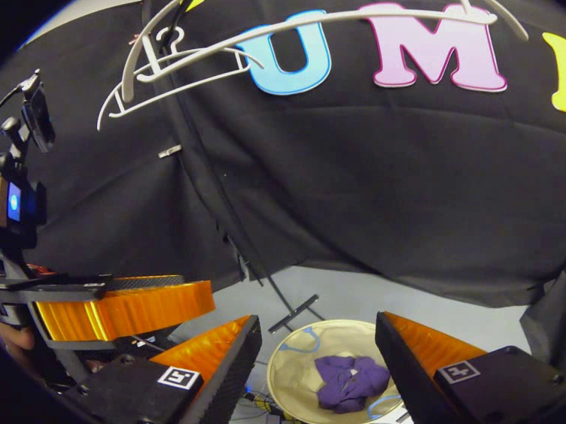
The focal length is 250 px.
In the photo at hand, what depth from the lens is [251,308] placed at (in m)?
1.085

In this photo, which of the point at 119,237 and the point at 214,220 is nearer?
the point at 119,237

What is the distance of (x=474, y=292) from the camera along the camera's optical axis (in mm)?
621

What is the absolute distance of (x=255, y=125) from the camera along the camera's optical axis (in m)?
0.754

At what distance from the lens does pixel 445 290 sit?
72.1 centimetres

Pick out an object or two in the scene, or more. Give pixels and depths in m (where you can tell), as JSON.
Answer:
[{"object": "white hangers", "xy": [191, 67]}, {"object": "purple garment", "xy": [349, 383], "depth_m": 0.485}, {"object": "laundry hamper", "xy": [290, 356], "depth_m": 0.487}]

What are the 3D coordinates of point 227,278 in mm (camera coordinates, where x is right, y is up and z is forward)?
(-333, -440, 1349)

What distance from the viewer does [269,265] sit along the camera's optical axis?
128.0 centimetres

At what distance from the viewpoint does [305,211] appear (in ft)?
2.970

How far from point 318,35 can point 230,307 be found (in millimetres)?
1318

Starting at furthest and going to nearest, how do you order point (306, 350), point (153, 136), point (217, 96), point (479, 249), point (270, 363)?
point (153, 136)
point (217, 96)
point (479, 249)
point (306, 350)
point (270, 363)

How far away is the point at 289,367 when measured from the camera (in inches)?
18.98

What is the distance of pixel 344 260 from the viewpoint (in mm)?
1043

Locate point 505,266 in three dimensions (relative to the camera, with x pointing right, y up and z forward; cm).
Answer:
(75.6, -22.0, 54.5)

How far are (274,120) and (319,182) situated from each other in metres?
0.272

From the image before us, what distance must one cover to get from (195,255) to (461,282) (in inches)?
47.48

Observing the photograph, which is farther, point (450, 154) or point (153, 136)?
point (153, 136)

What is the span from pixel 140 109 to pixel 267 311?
45.55 inches
